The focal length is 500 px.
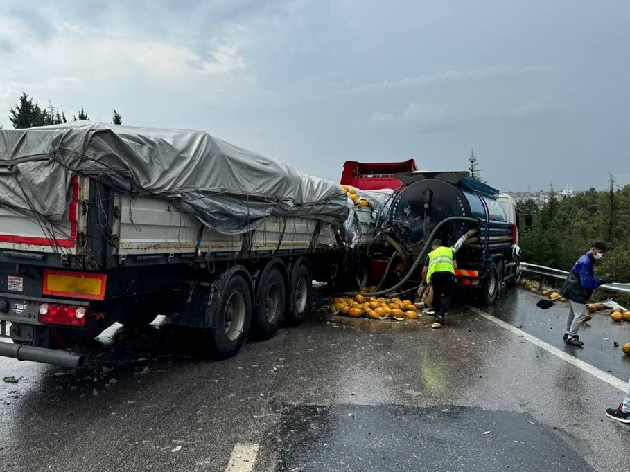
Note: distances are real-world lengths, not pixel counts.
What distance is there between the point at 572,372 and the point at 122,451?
4.96 meters

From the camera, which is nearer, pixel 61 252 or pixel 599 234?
pixel 61 252

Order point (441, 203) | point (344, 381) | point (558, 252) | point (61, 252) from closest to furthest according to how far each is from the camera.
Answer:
point (61, 252), point (344, 381), point (441, 203), point (558, 252)

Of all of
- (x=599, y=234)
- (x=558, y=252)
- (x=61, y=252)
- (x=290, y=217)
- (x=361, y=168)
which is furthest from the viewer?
(x=599, y=234)

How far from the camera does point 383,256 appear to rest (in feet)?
37.8

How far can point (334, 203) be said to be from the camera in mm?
8727

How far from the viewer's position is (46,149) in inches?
162

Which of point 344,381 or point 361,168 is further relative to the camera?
point 361,168

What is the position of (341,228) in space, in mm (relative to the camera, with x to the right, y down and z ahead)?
(495, -150, 9519)

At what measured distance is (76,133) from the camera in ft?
13.3

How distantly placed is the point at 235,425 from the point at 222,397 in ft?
2.23

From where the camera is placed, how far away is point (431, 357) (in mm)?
6517

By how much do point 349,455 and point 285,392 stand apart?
4.59 ft

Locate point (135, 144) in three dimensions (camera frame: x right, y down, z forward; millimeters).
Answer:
(-1584, -804, 4420)

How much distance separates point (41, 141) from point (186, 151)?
1.35 m

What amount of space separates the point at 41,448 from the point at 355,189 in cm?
831

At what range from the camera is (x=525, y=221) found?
15.7 meters

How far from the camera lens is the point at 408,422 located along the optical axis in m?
4.34

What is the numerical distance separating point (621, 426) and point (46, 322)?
503cm

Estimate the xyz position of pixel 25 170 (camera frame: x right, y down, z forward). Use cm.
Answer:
(-240, -54, 414)

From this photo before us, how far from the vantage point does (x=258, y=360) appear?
6.13m

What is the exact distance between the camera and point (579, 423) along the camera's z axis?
442 cm

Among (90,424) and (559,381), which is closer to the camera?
(90,424)
